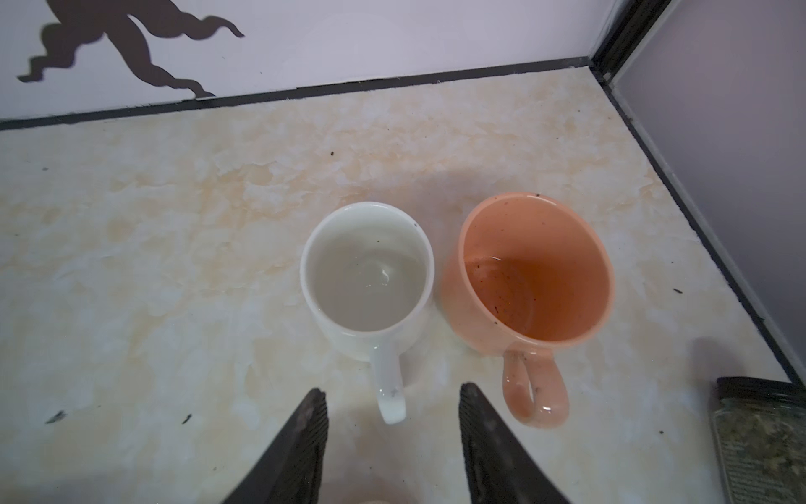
<question>Rotate this picture by 180°. Which side is the orange mug at pixel (527, 277) on relative to the white mug at pixel (373, 266), left or right?</question>
<answer>Left.</answer>
<question>In image coordinates where x increases rightward, what sign, positive or negative, does the horizontal displacement from the white mug at pixel (373, 266) to the orange mug at pixel (527, 277) have?</question>
<answer>Positive.</answer>
